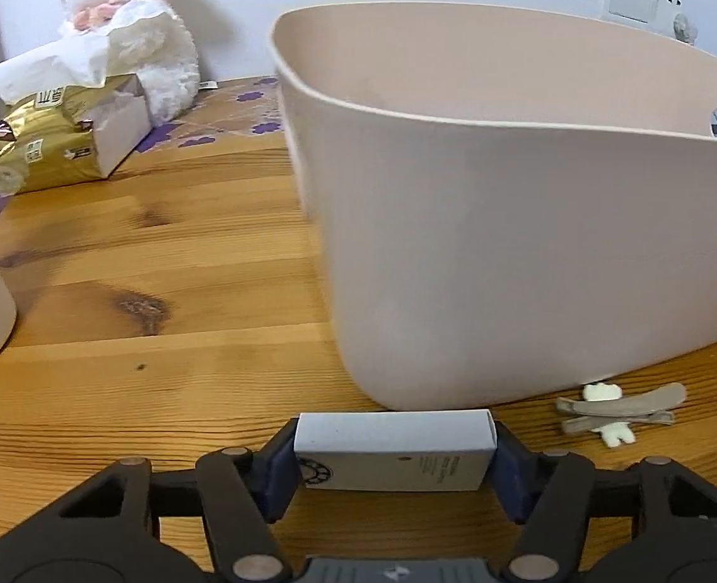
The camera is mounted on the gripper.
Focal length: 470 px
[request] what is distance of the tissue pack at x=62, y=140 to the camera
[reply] around 12.2 inches
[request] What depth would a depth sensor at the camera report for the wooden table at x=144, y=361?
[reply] around 7.7 inches
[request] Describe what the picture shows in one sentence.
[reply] A dark two-fingered gripper holds a small white box in front of a large beige plastic bin on a wooden table, with a hair clip to the right and a gold package at the back left.
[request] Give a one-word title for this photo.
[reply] Gripping
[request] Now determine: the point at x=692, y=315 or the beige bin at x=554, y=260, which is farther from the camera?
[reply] the point at x=692, y=315
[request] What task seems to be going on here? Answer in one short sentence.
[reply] A gripper is holding a small box, perhaps to put it in the bin.
